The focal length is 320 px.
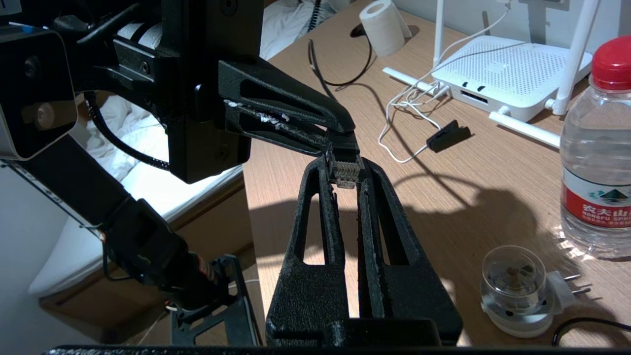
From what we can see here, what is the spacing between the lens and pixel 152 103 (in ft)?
0.585

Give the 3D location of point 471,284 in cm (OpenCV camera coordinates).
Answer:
(16.8, 11.5, 34.3)

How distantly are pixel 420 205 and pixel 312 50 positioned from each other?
31.35 inches

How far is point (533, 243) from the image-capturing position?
33.7cm

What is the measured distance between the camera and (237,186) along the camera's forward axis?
131.5 centimetres

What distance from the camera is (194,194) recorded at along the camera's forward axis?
3.995ft

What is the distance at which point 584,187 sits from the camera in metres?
0.251

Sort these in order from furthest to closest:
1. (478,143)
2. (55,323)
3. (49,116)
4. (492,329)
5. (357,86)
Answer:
1. (55,323)
2. (357,86)
3. (478,143)
4. (492,329)
5. (49,116)

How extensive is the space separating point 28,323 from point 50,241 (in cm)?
34.7

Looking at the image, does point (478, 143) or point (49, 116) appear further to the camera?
point (478, 143)

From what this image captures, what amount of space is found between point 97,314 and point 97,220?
1333mm

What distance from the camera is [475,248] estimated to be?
1.198 feet

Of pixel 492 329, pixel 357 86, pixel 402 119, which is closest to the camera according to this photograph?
pixel 492 329

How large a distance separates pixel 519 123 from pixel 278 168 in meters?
0.449

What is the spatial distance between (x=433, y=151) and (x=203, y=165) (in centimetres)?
39.4

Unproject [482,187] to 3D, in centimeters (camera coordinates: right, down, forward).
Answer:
(21.6, 1.2, 41.2)

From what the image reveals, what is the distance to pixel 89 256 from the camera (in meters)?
1.246

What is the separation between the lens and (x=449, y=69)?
22.28 inches

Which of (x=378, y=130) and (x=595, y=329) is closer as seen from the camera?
(x=595, y=329)

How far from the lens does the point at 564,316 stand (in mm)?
282

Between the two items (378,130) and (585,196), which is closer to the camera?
(585,196)

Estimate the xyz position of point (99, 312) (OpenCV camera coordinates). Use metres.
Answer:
(-0.993, 0.613, 1.425)

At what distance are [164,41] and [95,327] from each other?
70.17 inches
